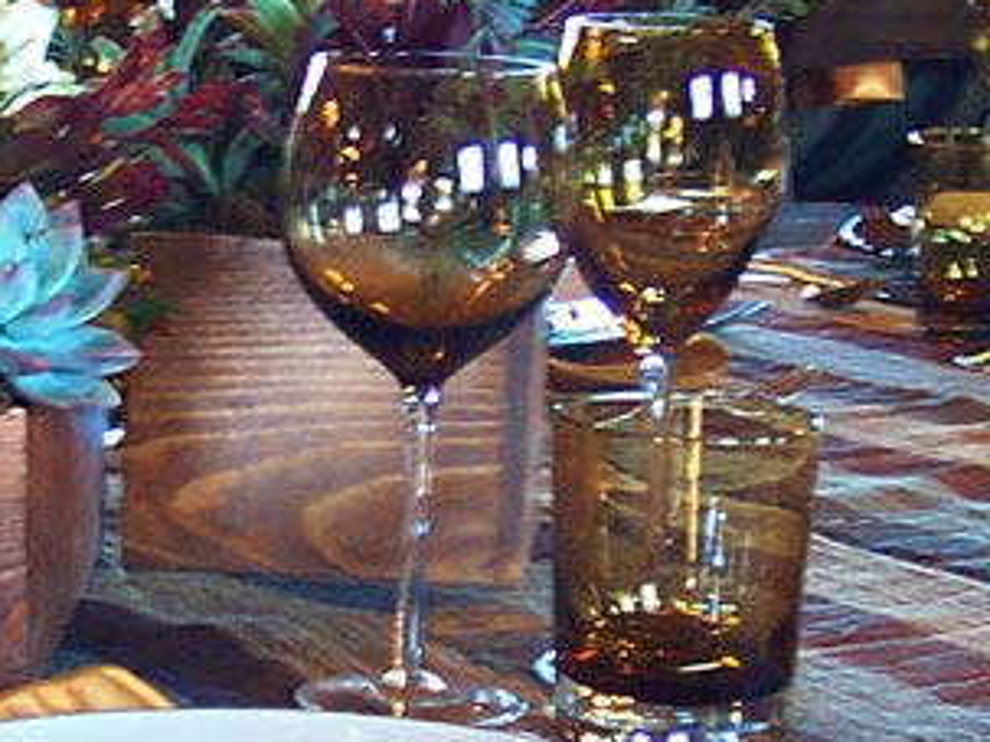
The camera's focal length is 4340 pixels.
Is the wooden planter box near (312,436) more distant from the camera than 3.7 m?
Nope.
Is the amber drinking tumbler near (677,570) more distant from the camera than 2 m?
Nope.
Is the centerpiece arrangement near (243,312) more distant from the camera than 2 m?
Nope.
